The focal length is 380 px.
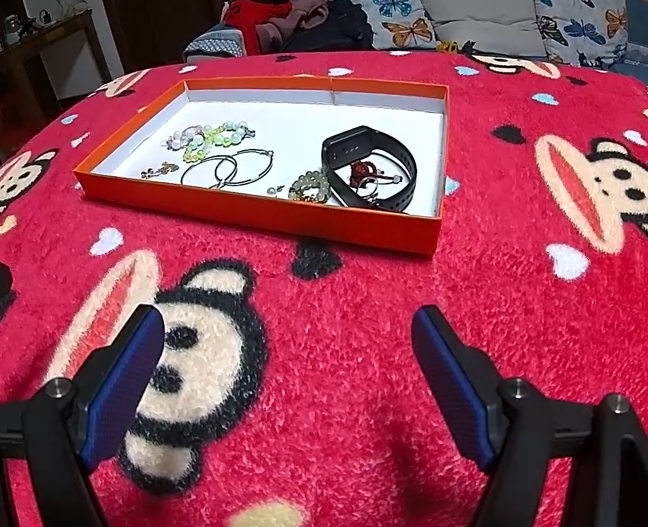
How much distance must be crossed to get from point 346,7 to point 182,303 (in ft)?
5.16

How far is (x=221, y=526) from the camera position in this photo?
0.13 meters

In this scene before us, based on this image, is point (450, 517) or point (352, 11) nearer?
point (450, 517)

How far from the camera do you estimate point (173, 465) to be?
14.6 cm

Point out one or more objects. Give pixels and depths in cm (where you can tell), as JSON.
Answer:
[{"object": "black wristband", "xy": [367, 165], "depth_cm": 26.8}, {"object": "green bead bracelet", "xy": [310, 187]}, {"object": "orange tray", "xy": [253, 212], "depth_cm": 23.6}]

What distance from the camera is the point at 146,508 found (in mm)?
130

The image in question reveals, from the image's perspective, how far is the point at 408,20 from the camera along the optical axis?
1410mm

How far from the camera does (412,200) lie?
253 millimetres

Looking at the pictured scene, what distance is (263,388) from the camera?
0.17 metres

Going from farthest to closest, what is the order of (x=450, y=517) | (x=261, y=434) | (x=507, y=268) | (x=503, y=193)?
(x=503, y=193) → (x=507, y=268) → (x=261, y=434) → (x=450, y=517)

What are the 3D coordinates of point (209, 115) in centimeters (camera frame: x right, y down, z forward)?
(-12.2, -15.7, 37.2)

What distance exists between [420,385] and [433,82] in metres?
0.35

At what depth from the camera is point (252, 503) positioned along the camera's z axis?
0.442ft

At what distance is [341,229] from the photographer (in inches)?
8.81

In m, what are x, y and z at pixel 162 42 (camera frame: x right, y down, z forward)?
(-1.084, -1.472, 2.082)

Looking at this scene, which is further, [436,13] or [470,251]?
[436,13]

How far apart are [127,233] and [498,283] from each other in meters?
0.26

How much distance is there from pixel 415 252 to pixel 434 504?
145 mm
